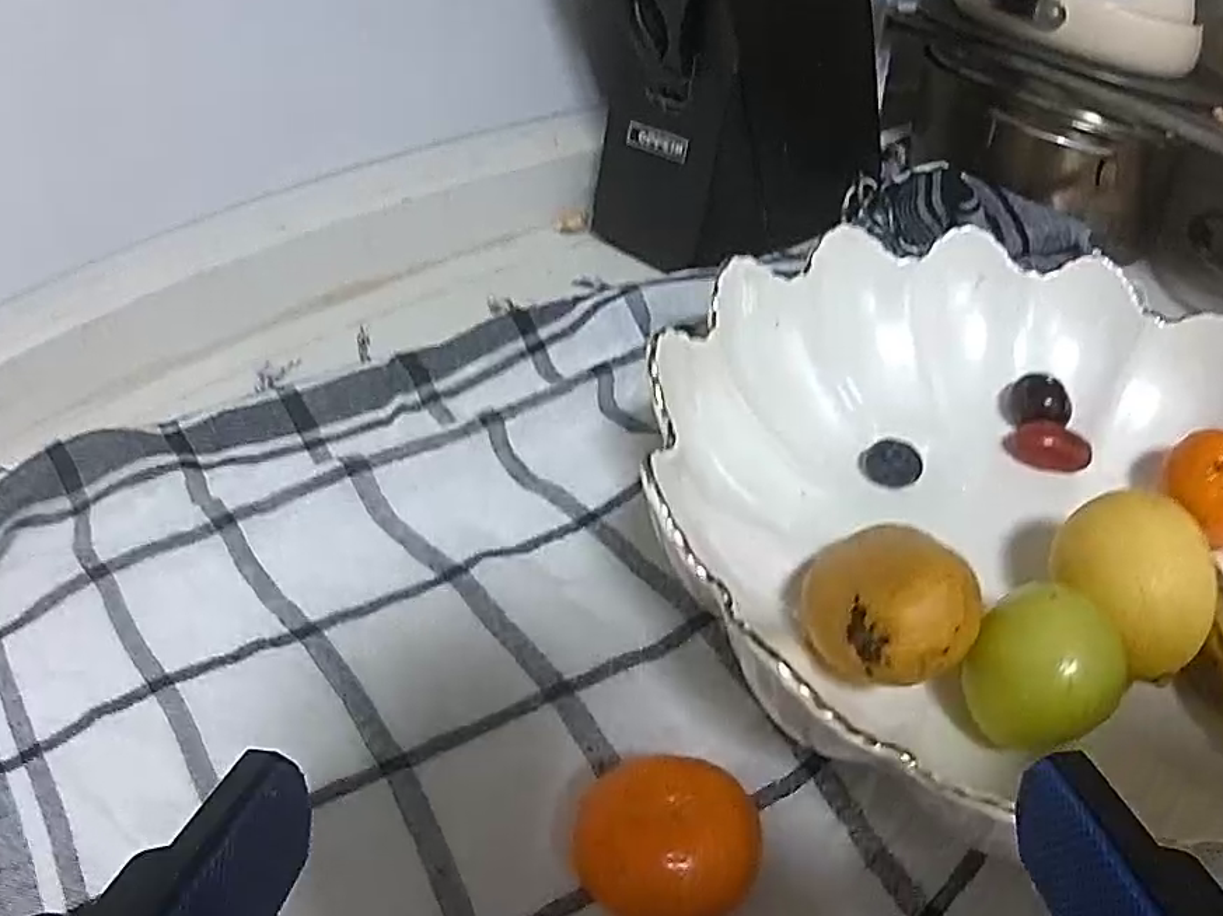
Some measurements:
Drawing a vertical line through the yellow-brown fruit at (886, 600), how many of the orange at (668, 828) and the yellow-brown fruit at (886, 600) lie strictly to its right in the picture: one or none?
none
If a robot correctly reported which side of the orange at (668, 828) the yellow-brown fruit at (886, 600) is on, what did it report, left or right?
right
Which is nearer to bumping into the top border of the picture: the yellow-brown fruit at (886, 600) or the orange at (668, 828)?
the yellow-brown fruit
